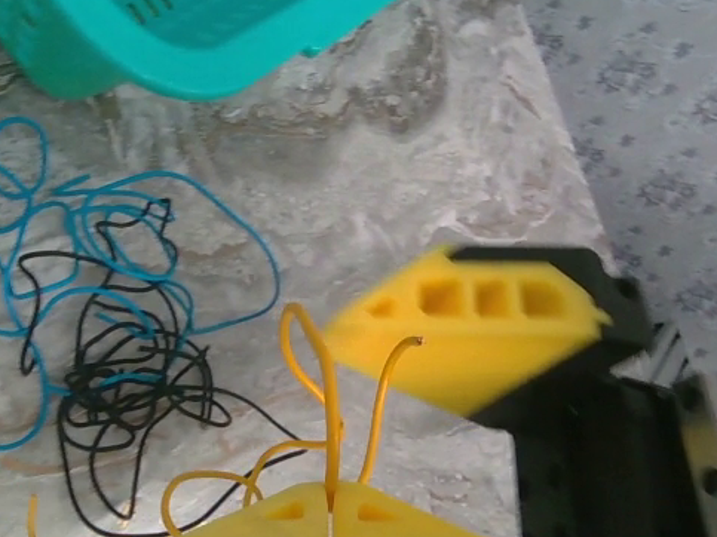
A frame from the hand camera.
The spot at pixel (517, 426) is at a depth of 18 cm.
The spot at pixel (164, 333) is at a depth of 23 cm.
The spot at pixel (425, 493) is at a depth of 32 cm.
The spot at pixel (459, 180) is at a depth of 40 cm.
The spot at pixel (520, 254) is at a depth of 14 cm.
